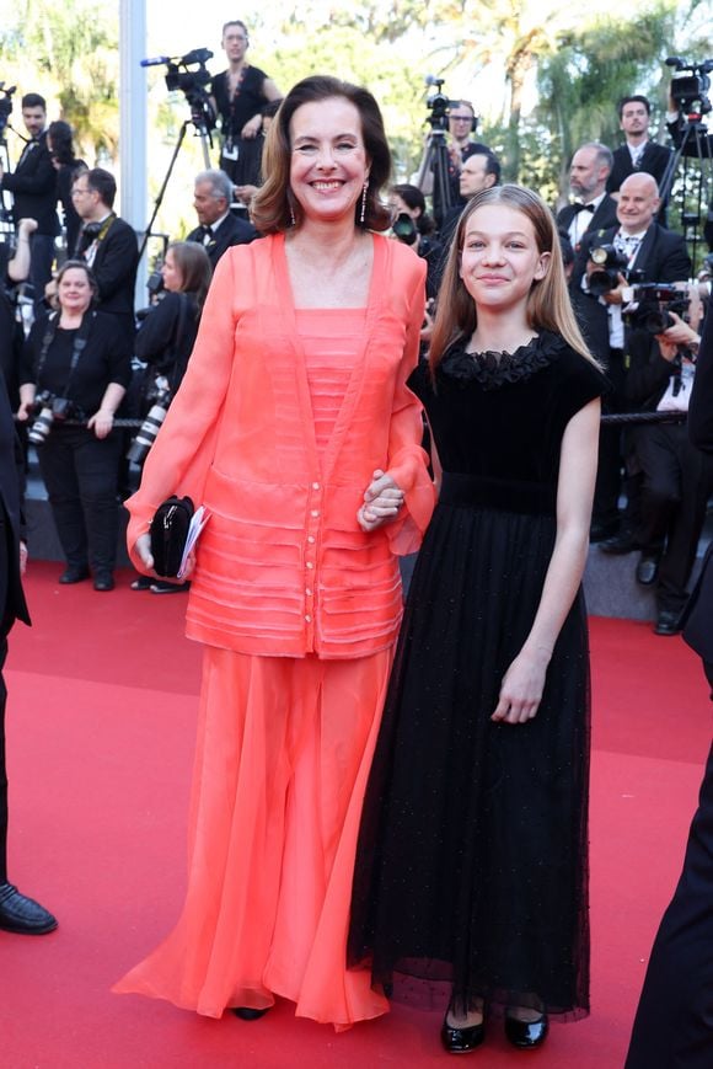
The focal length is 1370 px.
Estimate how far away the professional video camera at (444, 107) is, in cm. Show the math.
Endpoints: (440, 78), (440, 131)
True size ≈ 31.0 cm
Size in pixels = 131 − 78 = 53 px
Depth = focal length × true size ÷ size in pixels = 1370 × 31.0 ÷ 53 = 801.3 cm
